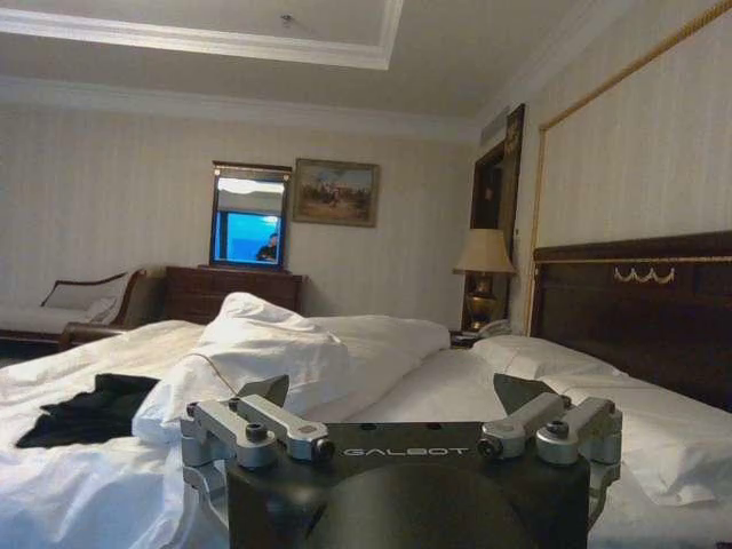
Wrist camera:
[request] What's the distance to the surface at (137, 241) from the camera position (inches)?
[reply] I'd say 167.9 inches.
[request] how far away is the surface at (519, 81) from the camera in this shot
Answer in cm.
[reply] Close to 333.7 centimeters.
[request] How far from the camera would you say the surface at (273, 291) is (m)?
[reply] Looks like 3.872 meters.
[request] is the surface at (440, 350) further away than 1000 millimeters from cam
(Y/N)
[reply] Y
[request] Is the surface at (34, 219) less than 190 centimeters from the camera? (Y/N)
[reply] N
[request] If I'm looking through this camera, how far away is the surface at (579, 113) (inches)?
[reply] Approximately 96.4 inches.
